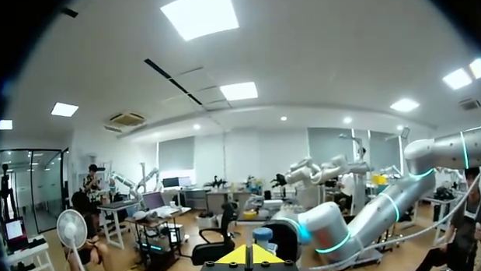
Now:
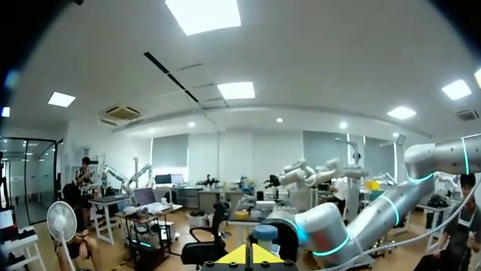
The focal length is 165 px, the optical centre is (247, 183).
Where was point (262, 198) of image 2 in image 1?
[269, 197]
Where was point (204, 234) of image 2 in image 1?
[214, 234]
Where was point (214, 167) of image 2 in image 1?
[221, 168]
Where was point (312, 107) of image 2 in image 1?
[315, 103]
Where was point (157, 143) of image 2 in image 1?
[163, 147]
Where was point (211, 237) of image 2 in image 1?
[221, 237]
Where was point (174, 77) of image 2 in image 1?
[176, 81]
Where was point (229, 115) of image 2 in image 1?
[233, 116]
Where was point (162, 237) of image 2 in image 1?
[172, 239]
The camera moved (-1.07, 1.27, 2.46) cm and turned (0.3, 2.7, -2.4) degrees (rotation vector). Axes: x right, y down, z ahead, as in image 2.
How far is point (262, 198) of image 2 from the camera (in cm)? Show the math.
Match in image 1: (269, 197)
Lens distortion: small
With the camera's turn undone = (269, 197) rotated by (-0.3, -2.7, 2.4) degrees = (261, 199)
Parallax in x = 261 − 262 = -1 px, too small to triangulate
Depth ≈ 208.3 cm
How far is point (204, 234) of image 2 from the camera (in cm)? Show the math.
Match in image 1: (214, 234)
Lens distortion: small
With the camera's turn undone = (214, 234) rotated by (-0.3, -2.7, 2.4) degrees = (204, 234)
Parallax in x = 204 − 204 = 0 px, too small to triangulate
Depth ≈ 299.3 cm
